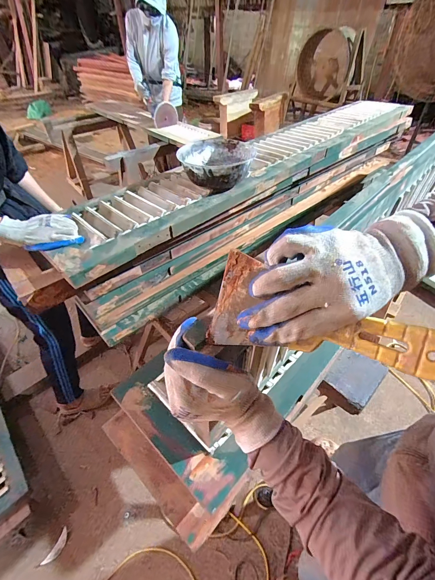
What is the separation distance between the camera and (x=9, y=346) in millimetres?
1604

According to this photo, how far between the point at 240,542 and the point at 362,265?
3.845 feet

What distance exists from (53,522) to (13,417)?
0.451 metres

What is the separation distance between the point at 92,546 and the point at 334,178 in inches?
69.02

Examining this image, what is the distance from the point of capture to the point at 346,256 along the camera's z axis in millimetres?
228

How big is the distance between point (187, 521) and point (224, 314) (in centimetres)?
41.6

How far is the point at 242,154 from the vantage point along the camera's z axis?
82.2 cm

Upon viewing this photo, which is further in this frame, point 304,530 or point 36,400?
point 36,400

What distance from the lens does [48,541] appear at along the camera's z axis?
3.396 ft

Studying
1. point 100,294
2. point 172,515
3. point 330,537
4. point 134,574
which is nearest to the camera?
point 330,537

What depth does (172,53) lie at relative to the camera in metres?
1.971

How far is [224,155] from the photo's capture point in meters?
0.855

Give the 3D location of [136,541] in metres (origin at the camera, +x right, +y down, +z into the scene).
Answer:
(-0.290, 0.896, 1.014)

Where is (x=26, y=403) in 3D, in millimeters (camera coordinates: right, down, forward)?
(-885, 523, 1316)

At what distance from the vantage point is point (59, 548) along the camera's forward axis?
1.017 m

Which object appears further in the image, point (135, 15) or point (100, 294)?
point (135, 15)

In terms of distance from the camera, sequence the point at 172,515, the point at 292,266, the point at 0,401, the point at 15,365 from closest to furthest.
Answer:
1. the point at 292,266
2. the point at 172,515
3. the point at 0,401
4. the point at 15,365

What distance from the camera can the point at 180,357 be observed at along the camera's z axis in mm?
257

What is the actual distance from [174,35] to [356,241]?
2.406 m

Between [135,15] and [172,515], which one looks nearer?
[172,515]

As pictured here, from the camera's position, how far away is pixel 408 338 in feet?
0.723

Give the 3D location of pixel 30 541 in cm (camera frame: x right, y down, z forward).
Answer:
(-67.5, 90.5, 102.4)

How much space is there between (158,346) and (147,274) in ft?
2.892
